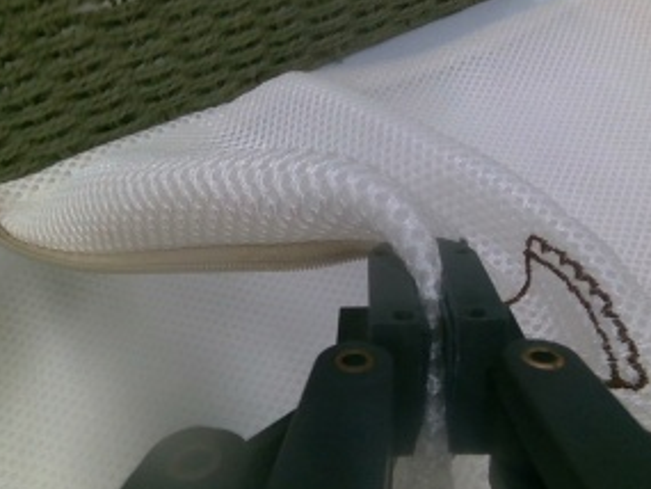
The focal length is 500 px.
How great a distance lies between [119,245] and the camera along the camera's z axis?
0.146 meters

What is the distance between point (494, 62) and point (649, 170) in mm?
102

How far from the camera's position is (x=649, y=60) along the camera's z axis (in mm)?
261

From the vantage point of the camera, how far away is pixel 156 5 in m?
0.227

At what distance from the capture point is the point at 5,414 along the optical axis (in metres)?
0.203

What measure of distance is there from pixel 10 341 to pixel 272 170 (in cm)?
16.0

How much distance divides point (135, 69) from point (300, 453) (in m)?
0.233

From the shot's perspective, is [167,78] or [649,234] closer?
[649,234]

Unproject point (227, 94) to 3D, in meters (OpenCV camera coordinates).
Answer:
(-0.052, -0.080, 0.273)

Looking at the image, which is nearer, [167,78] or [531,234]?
[531,234]

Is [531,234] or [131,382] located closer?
[531,234]

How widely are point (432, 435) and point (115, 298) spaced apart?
0.564ft

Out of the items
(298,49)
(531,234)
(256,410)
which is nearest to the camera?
(531,234)

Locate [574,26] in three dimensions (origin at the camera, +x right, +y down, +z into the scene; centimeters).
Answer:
(14.7, -12.9, 28.0)

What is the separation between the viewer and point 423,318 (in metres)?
0.082

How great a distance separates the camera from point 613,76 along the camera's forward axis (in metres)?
0.257

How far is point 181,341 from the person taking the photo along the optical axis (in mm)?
212

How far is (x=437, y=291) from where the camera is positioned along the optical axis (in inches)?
3.62

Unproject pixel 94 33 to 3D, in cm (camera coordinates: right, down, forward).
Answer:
(-9.9, -9.1, 22.5)

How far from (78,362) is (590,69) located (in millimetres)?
290

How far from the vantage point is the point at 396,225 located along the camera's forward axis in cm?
10.4

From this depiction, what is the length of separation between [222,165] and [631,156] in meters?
0.208

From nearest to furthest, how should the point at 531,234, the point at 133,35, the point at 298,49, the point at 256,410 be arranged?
1. the point at 531,234
2. the point at 256,410
3. the point at 133,35
4. the point at 298,49
